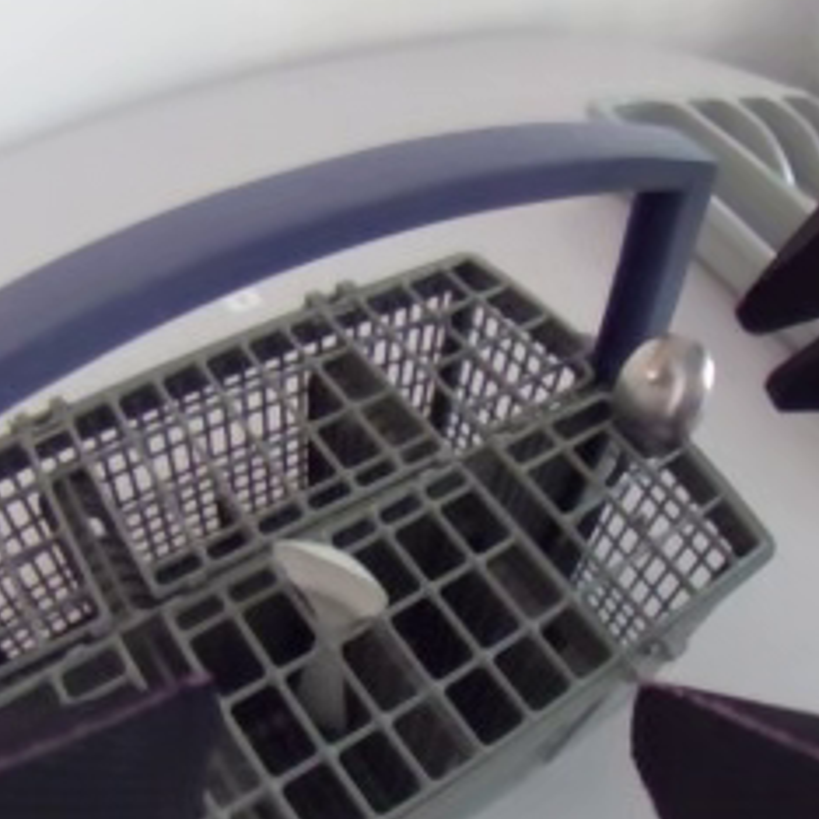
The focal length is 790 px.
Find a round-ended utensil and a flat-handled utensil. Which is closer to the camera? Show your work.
Round-ended utensil: pixel (663, 372), depth ≈ 21.5 cm
Flat-handled utensil: pixel (330, 603), depth ≈ 18.0 cm
Comparison: 18.0 < 21.5
Answer: flat-handled utensil
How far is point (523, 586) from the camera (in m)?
0.20
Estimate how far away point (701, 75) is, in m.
0.72
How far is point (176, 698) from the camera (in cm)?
9.1
